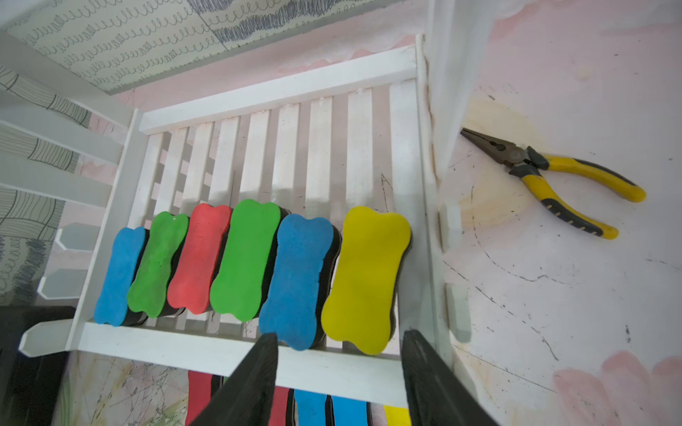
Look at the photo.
- the blue eraser @ column 309, row 240 est. width (m): 0.04
- object width the yellow-topped eraser @ column 356, row 311 (m): 0.03
- depth of the blue eraser @ column 309, row 240 (m): 0.15
- the yellow-topped eraser @ column 356, row 311 camera distance (m): 0.13
